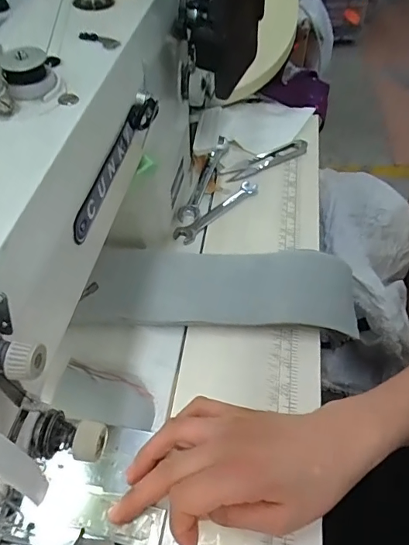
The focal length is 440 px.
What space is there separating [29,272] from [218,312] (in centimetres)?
17.3

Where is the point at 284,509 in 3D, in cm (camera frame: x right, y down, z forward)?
(5.1, 15.0, 27.7)

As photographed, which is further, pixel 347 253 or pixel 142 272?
pixel 347 253

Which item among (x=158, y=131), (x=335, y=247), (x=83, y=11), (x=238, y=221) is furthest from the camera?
(x=335, y=247)

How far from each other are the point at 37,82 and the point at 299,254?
0.266 metres

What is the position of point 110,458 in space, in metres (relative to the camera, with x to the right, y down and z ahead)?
(-0.071, 0.141, 0.331)

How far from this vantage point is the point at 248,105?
57.5cm

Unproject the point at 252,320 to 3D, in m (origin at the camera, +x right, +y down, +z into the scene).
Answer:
(0.042, 0.042, 0.380)

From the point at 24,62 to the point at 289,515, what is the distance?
0.312m

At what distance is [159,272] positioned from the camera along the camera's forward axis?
15.72 inches

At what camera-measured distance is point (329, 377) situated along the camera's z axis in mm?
1053

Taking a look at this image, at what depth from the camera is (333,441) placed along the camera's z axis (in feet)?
0.943

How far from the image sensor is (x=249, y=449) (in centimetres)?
28.0

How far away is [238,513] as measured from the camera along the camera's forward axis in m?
0.284

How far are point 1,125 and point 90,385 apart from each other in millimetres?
218

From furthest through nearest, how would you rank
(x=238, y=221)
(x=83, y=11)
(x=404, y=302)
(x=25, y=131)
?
(x=404, y=302) → (x=238, y=221) → (x=83, y=11) → (x=25, y=131)

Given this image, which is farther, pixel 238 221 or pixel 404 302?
pixel 404 302

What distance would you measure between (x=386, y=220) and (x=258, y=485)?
0.933 metres

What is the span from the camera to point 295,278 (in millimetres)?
401

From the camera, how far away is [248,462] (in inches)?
10.78

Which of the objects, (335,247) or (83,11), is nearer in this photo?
(83,11)

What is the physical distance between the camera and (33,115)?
236 mm

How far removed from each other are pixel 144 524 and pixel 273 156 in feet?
1.329
